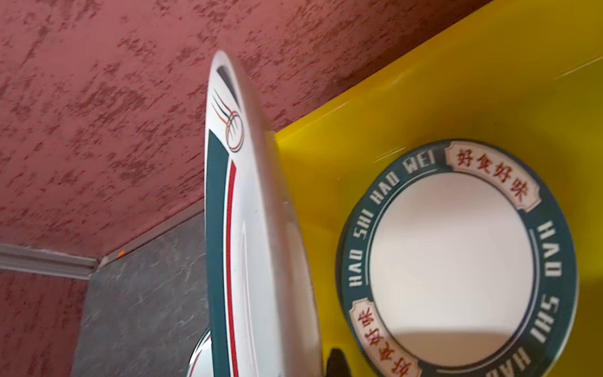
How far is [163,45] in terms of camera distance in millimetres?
334

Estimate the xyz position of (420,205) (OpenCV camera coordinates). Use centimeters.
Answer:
(9.9, 1.2, 30.3)

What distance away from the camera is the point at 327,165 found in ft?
1.195

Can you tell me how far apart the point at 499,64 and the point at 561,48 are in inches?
1.57

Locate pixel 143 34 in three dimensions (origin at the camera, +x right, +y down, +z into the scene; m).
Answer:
(-0.142, -0.130, 0.321)

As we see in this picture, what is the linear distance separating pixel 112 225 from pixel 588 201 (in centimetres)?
71.9

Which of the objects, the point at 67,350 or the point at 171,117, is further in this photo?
the point at 67,350

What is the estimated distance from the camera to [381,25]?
334 millimetres

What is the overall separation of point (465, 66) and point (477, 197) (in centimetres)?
8.9

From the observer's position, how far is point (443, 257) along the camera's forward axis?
0.280 meters

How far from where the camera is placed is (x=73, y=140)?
0.451m

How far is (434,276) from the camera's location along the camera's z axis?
282mm

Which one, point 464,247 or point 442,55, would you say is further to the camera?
point 464,247

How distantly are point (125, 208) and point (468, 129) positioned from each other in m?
0.565

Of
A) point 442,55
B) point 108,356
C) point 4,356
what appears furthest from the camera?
point 4,356

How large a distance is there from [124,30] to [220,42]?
0.083m

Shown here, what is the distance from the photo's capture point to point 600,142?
24.3cm

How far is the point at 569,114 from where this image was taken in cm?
25.9

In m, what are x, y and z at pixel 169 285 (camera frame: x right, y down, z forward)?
(-0.208, 0.141, 0.585)

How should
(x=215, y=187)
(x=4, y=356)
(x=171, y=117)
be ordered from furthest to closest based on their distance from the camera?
1. (x=4, y=356)
2. (x=171, y=117)
3. (x=215, y=187)

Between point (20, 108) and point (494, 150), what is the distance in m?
0.464

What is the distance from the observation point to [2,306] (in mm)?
732

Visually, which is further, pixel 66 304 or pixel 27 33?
pixel 66 304
